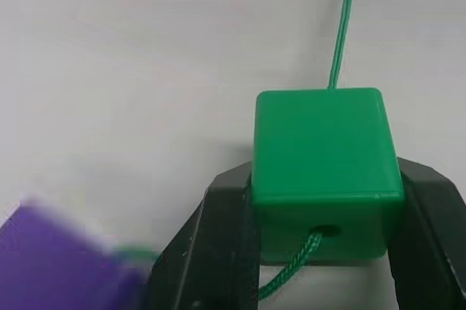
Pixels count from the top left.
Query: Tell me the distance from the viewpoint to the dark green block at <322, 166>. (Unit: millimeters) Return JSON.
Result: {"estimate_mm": 79}
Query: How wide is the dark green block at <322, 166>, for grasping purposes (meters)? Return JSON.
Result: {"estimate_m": 0.028}
